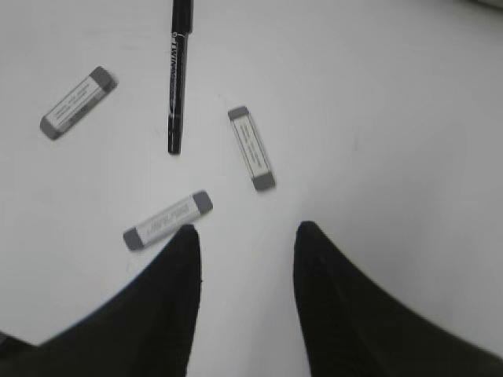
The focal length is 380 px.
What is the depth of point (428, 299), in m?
0.266
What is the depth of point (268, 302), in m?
0.266
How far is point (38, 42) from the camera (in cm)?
29.5
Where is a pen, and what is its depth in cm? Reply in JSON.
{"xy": [175, 125], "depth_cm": 27.8}
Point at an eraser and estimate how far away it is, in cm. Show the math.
Location: (98, 84)
Edge pixels: (45, 133), (108, 74)
Size in pixels = sqrt((108 - 45)**2 + (133 - 74)**2) = 86 px
Physical size ~ 6.2 cm
Distance from the camera = focal length * physical size / size in pixels = 380 * 6.2 / 86 = 27.4 cm
